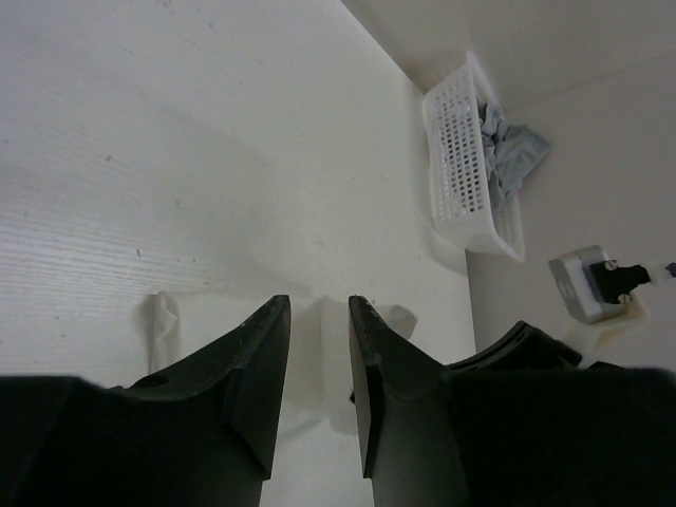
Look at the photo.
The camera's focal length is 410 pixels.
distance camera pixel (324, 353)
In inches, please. 16.4 in
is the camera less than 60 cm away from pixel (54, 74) yes
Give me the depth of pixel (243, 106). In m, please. 0.382 m
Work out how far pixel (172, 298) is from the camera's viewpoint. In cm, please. 29.0 cm
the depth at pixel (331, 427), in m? 0.406 m
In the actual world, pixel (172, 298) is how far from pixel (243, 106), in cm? 19.5 cm
